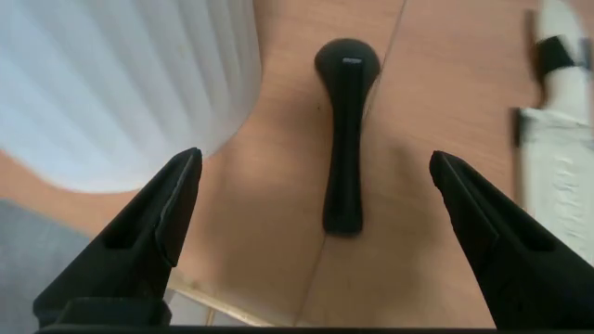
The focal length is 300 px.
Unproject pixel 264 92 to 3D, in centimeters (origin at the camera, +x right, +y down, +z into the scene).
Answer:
(-2.1, -4.9, 20.3)

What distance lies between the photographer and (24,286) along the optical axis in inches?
33.58

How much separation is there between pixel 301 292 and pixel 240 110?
0.354ft

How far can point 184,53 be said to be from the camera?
12.2 centimetres

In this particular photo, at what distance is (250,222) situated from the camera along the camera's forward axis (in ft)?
0.529

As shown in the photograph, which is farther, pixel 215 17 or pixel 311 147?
pixel 311 147

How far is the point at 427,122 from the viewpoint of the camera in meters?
0.198

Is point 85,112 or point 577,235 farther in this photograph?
point 577,235

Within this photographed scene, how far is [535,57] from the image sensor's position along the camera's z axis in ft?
0.757

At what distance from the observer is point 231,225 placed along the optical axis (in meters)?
0.161

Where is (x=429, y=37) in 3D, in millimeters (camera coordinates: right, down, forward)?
(107, -103, 242)

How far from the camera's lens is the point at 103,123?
0.122 m

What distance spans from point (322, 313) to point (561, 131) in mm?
178

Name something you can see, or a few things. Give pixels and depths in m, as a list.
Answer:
- black spoon (345, 139): 0.169 m

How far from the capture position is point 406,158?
0.603 ft

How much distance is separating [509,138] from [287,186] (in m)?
0.146

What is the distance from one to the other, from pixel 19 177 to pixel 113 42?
132 mm

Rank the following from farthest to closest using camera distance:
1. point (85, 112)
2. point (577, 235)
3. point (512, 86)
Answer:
1. point (512, 86)
2. point (577, 235)
3. point (85, 112)
